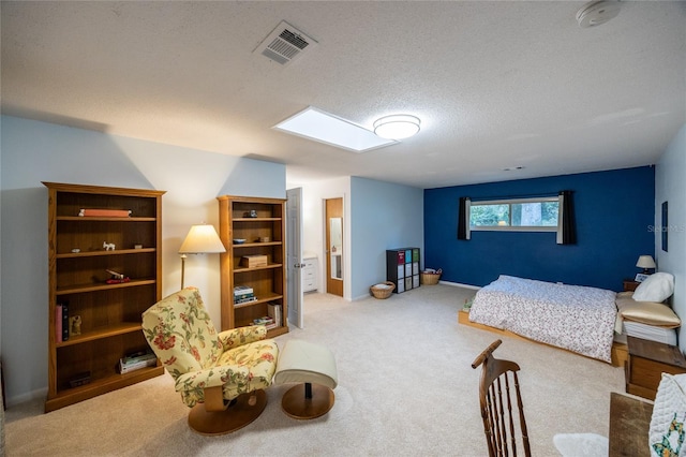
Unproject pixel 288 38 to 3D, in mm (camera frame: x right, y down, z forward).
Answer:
(-265, -931, 1340)

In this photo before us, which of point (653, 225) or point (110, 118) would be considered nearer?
point (110, 118)

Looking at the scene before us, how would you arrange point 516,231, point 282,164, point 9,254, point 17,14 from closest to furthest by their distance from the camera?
point 17,14 → point 9,254 → point 282,164 → point 516,231

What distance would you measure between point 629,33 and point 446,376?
9.07 ft

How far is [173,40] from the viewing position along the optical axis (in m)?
1.35

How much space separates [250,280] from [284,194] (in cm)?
133

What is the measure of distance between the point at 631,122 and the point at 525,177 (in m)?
3.02

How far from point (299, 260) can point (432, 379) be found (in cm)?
229

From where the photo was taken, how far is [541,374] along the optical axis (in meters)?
2.70

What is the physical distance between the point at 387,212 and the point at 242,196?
3443mm

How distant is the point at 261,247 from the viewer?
3.94m

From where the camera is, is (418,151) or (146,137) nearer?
(146,137)

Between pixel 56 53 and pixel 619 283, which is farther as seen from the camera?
pixel 619 283

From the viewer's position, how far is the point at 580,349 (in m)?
3.06

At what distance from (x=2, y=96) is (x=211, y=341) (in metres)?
2.34

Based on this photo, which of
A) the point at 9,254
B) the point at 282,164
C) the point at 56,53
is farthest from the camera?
the point at 282,164

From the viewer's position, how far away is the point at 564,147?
324 centimetres

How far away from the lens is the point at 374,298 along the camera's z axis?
5395mm

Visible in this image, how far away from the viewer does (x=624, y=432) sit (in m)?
1.08

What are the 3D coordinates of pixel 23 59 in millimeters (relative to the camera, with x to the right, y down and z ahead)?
(-1756, -926, 1503)

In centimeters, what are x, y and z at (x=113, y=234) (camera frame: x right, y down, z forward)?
(-230, 6, 274)

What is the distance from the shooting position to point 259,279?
12.7 ft

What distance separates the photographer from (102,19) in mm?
1219
